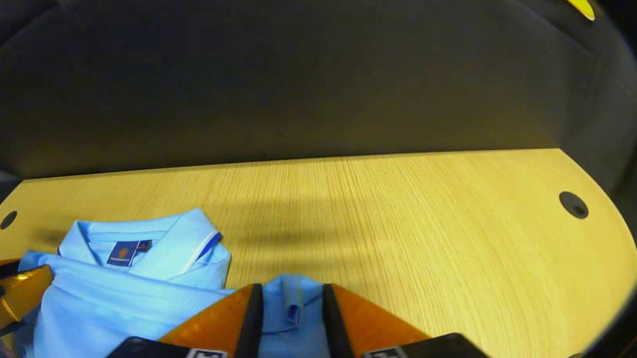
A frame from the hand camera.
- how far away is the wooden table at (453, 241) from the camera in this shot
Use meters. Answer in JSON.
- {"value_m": 0.182}
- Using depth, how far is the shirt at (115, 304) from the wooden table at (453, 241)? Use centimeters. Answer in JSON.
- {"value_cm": 26.9}
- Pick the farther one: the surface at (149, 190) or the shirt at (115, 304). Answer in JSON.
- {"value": "surface at (149, 190)"}
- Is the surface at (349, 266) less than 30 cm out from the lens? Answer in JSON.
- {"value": true}
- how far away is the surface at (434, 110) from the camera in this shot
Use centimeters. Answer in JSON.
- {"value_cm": 22.9}
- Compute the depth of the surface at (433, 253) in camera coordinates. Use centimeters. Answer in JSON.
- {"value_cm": 17.5}
